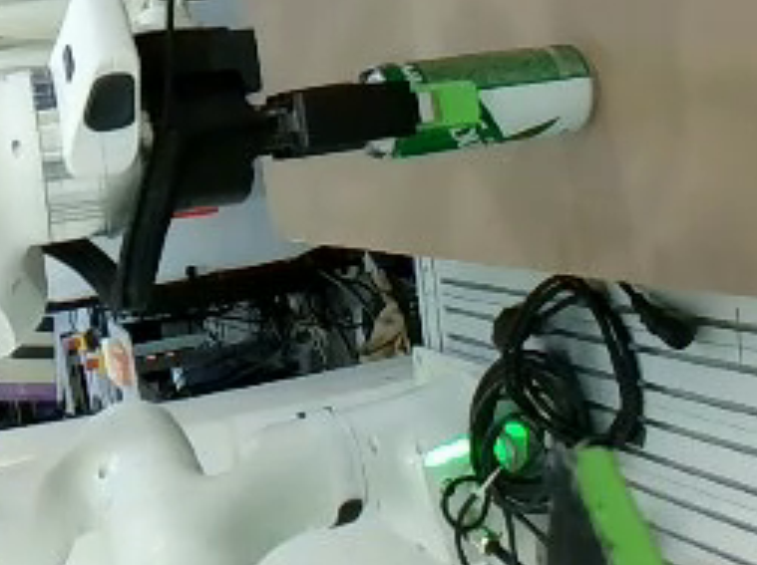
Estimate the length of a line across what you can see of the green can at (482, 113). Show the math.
Actual size: about 5.0 cm
Edges: (475, 56), (486, 145)
Size in the image = sqrt((486 - 475)^2 + (145 - 56)^2) = 90 px
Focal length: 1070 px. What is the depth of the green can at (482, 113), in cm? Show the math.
Distance = focal length * actual size / size in the image = 1070 * 5.0 / 90 = 59.4 cm
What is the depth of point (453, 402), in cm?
104.8
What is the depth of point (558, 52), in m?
0.602
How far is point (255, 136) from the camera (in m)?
0.524
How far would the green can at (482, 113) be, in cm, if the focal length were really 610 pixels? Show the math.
Distance = focal length * actual size / size in the image = 610 * 5.0 / 90 = 33.9 cm
